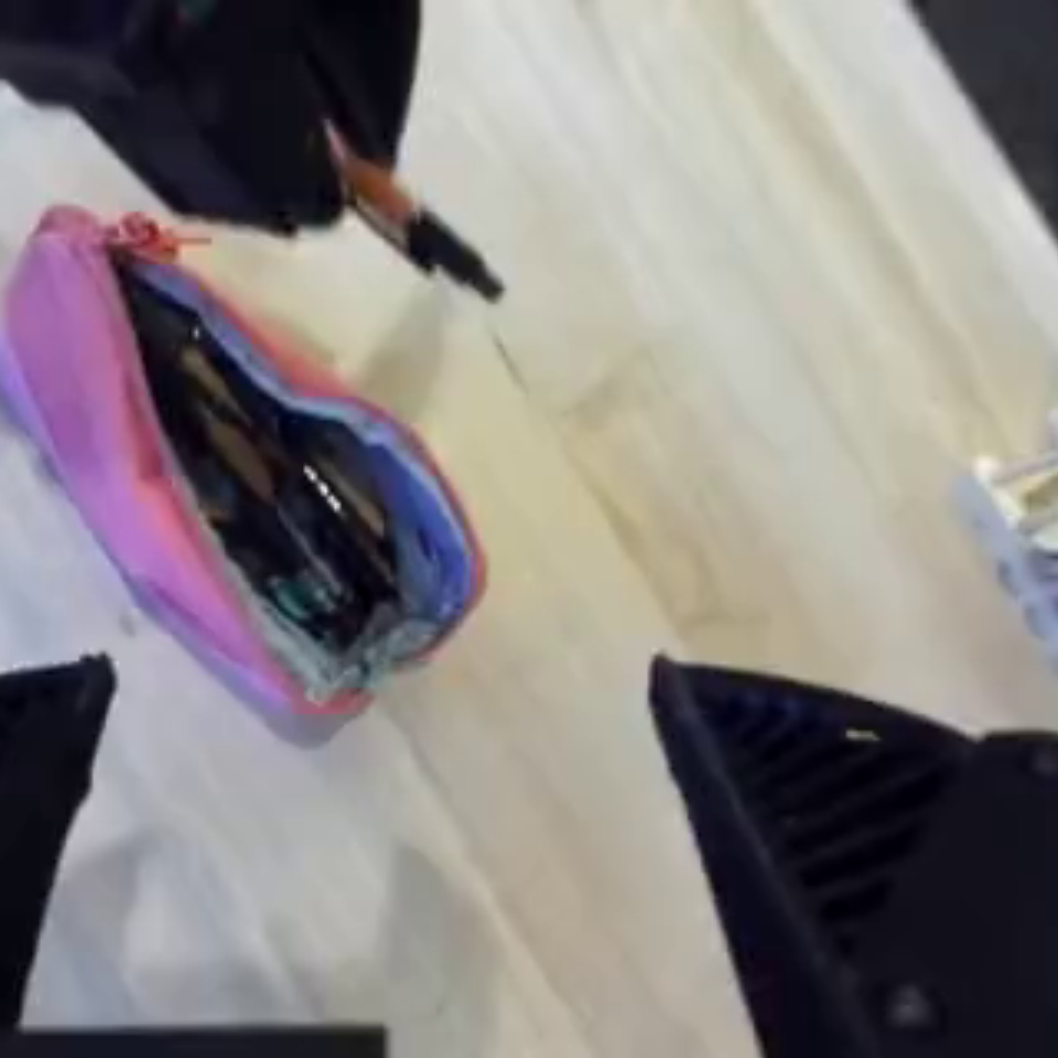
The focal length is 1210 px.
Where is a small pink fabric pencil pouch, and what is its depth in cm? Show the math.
Location: (266, 500)
Endpoints: (15, 271), (422, 654)
Size in the image = sqrt((422 - 15)**2 + (654 - 271)**2) = 559 px
Actual size ~ 21.8 cm
Distance from the camera = focal length * actual size / size in the image = 1210 * 21.8 / 559 = 47.2 cm
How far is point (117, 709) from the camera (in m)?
0.490
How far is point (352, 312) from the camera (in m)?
0.545
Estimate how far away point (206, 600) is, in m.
0.438
